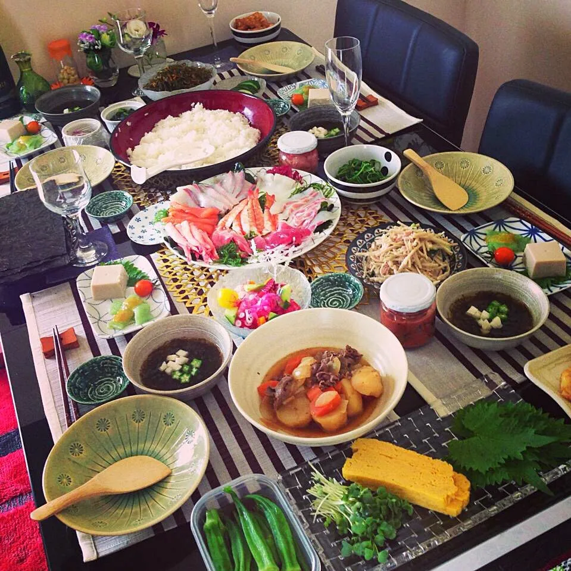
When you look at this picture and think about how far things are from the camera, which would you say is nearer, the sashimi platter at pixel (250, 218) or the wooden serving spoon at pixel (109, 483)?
The wooden serving spoon is closer to the camera.
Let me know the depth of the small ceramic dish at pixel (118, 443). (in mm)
The camera is 1076 mm from the small ceramic dish at pixel (118, 443).
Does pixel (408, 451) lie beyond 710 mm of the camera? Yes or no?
Yes
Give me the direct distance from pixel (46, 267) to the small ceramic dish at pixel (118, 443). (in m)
Somewhere around 0.381 m.
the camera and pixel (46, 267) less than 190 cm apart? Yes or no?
Yes
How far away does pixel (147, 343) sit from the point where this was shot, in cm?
Pixel (147, 343) sits about 117.1 cm away.
